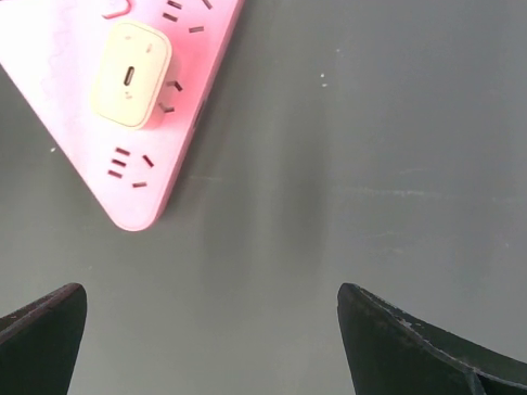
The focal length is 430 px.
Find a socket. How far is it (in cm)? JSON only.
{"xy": [49, 35], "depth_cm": 21.0}
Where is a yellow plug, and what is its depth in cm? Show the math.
Location: (136, 62)
Endpoints: (115, 121), (147, 26)
Apparent size = √((147 - 115)² + (121 - 26)²) = 100 px
Physical size ≈ 4.0 cm
Depth = focal length · physical size / apparent size = 430 · 4.0 / 100 = 17.2 cm
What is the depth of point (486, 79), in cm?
21.8
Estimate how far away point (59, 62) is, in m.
0.213
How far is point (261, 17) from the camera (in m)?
0.233
